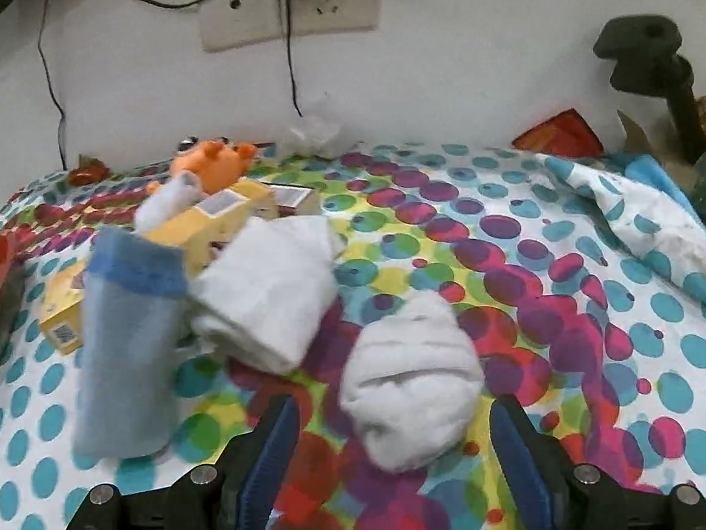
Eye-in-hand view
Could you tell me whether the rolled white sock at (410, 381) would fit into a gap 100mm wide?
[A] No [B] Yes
B
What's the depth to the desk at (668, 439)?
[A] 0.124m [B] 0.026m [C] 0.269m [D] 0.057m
A
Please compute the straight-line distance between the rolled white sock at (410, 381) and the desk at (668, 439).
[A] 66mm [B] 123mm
B
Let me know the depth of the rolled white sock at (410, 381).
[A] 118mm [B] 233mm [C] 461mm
A
